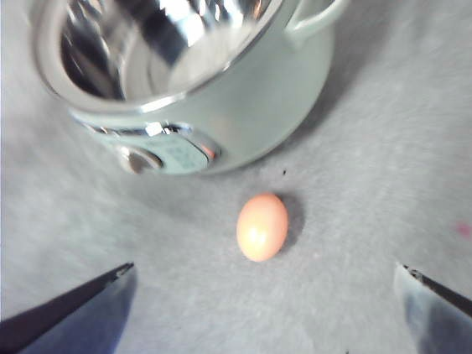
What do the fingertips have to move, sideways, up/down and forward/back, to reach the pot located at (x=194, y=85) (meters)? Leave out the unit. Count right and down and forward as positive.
[-0.051, -0.053, +0.140]

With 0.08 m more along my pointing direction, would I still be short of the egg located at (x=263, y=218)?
Yes

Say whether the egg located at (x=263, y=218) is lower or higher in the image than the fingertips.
Higher

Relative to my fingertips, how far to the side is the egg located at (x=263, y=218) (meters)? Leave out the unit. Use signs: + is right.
-0.009

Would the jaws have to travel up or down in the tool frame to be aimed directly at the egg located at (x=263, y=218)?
down

